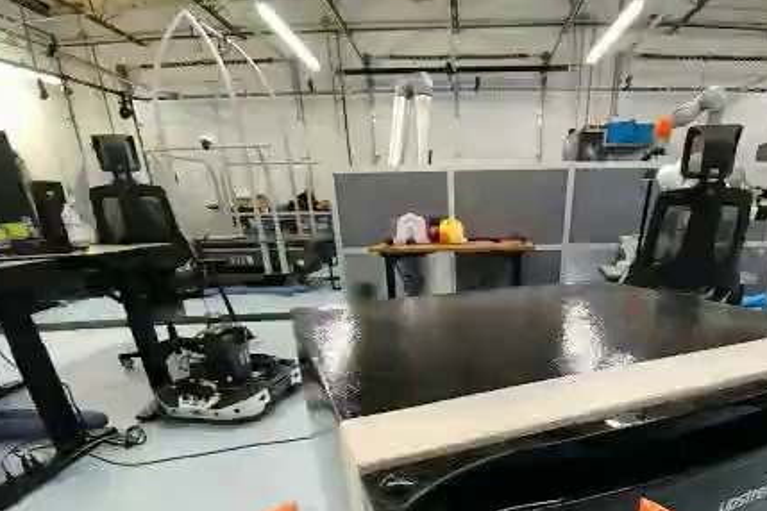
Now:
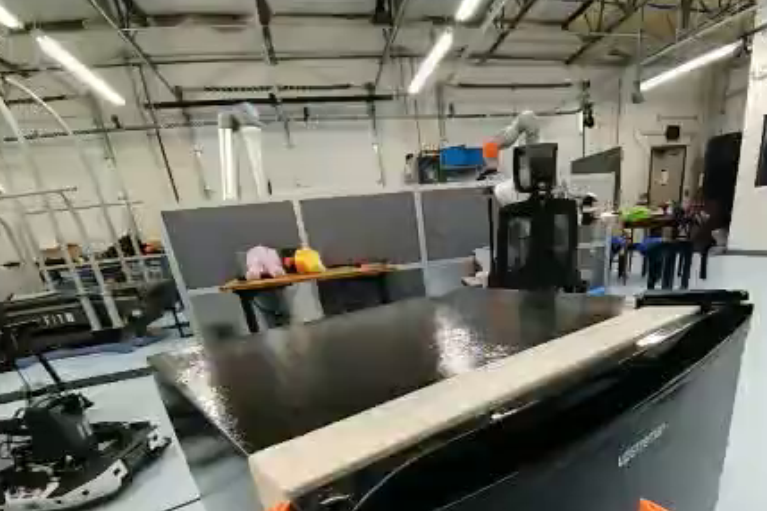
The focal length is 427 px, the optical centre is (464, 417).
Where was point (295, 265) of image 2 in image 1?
[439, 234]
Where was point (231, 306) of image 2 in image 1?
[376, 267]
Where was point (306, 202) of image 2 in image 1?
[460, 173]
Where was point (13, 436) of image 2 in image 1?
[192, 353]
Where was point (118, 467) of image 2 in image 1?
[264, 394]
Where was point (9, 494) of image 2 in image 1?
[182, 399]
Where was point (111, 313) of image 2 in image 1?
[282, 260]
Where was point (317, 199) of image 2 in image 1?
[471, 170]
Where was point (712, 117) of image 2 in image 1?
out of view
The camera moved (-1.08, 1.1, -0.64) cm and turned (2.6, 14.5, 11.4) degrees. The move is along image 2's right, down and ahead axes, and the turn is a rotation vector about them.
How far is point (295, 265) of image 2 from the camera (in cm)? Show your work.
Same point in image 1: (439, 234)
Lens distortion: small
With the camera's turn undone = (439, 234) rotated by (-2.6, -14.5, -11.4) degrees = (292, 266)
Disparity in x = 292 - 295 = -3 px, too small to triangulate
Depth ≈ 251.7 cm
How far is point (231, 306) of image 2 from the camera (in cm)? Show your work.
Same point in image 1: (376, 267)
Lens distortion: small
With the camera's turn undone = (376, 267) rotated by (-2.6, -14.5, -11.4) degrees = (228, 308)
Disparity in x = 228 - 231 = -3 px, too small to triangulate
Depth ≈ 284.3 cm
